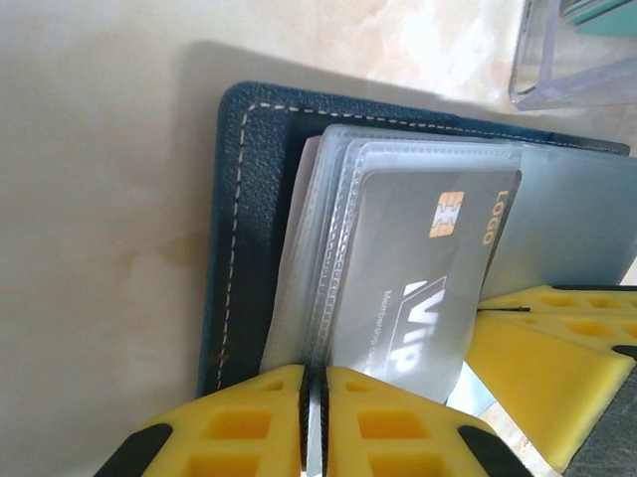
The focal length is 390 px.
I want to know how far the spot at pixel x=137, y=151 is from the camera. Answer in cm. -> Around 6.2 centimeters
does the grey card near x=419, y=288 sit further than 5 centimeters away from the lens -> Yep
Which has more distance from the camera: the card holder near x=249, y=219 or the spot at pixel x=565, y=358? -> The spot at pixel x=565, y=358
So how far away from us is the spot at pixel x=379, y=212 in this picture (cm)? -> Around 7.9 centimeters
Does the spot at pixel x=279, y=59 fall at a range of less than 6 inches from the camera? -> Yep
